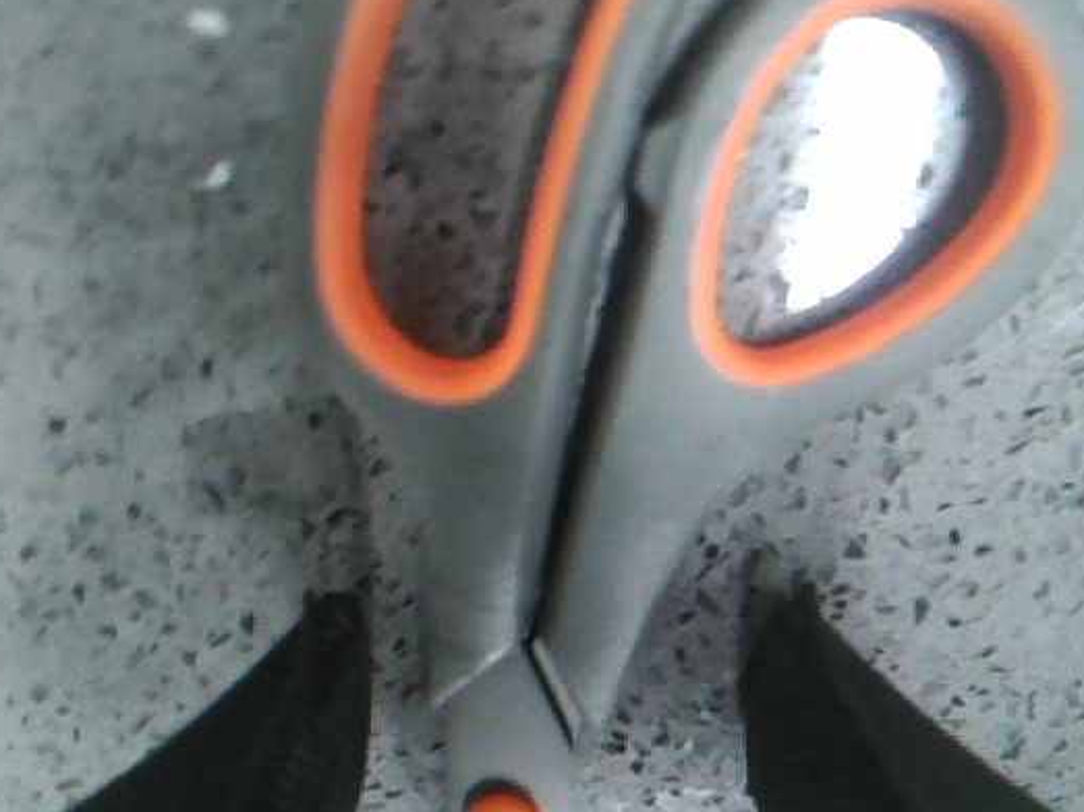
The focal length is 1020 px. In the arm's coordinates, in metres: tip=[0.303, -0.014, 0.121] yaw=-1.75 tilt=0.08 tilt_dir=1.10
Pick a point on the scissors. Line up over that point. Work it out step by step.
Scissors: pixel (587, 438)
Going straight down, the gripper lands at: (568, 636)
Error right in the picture ≈ 0.001 m
Error up in the picture ≈ 0.025 m
Picture right, in the arm's axes = (cos(yaw), sin(yaw)) = (cos(-1.75), sin(-1.75)) = (-0.178, -0.984)
Picture up, in the arm's axes = (-sin(yaw), cos(yaw)) = (0.984, -0.178)
Move = error right × picture right + error up × picture up = 0.001 × (-0.178, -0.984) + 0.025 × (0.984, -0.178) = (0.024, -0.005) m
Target = tip + move = (0.303, -0.014) + (0.024, -0.005) = (0.327, -0.019) m
Distance to move = √(0.024² + (-0.005)²) = 0.025 m
Lined up before moving (within 0.02 m)? 0.025 ≥ 0.02, so no
